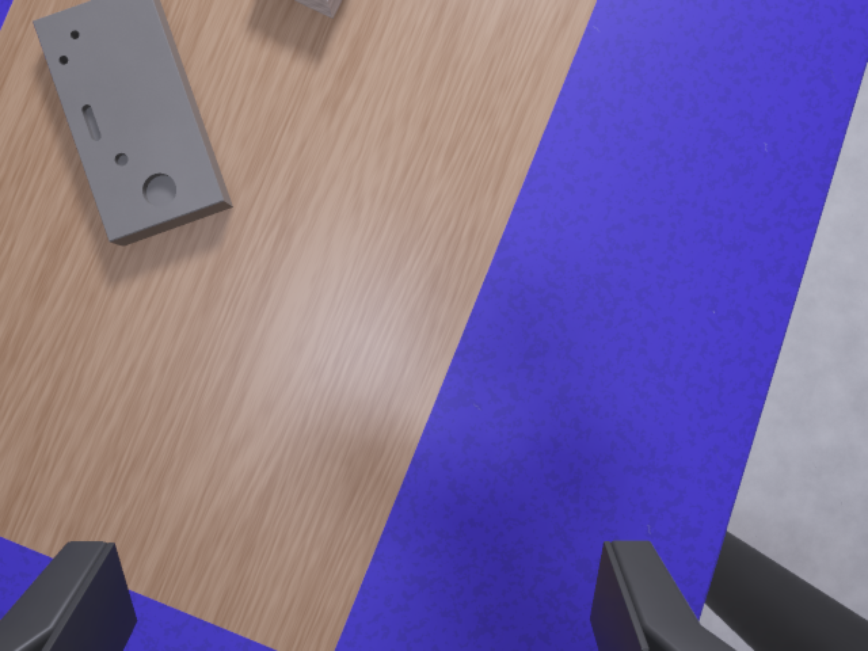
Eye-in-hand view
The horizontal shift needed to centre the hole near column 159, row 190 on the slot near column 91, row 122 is 4.6cm.
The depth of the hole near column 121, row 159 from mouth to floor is 0.3cm.
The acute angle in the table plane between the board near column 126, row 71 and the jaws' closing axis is 70 degrees.
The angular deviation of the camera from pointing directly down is 2 degrees.
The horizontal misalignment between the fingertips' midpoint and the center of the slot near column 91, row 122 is 21.0cm.
